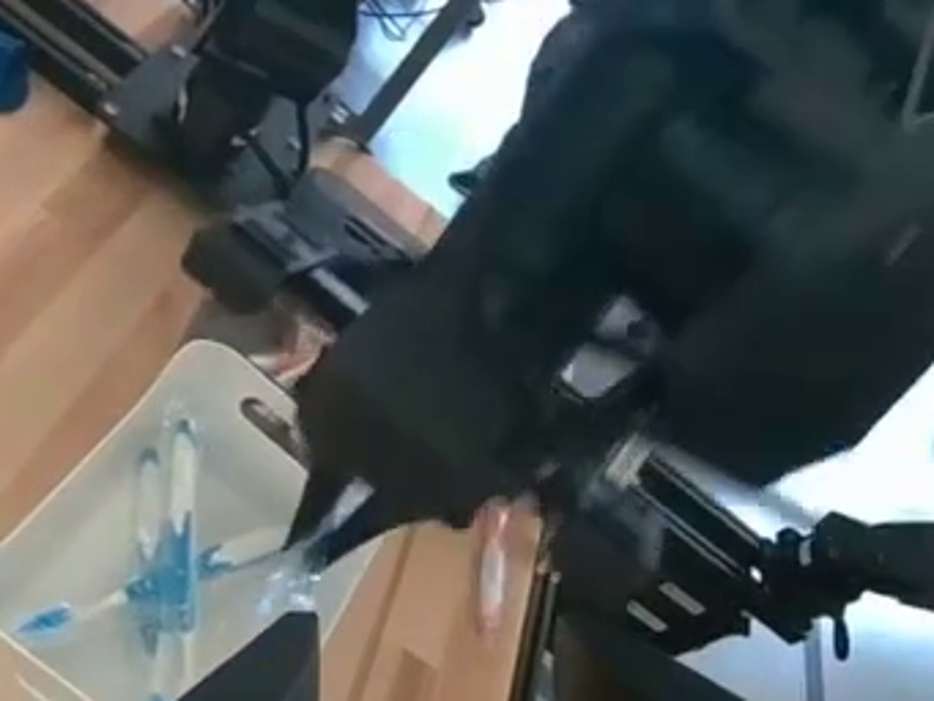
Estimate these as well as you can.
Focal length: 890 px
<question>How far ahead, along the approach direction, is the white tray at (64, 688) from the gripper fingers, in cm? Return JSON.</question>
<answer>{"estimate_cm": 19.5}</answer>
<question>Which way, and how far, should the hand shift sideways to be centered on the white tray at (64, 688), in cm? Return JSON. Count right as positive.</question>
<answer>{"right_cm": -12.8}</answer>
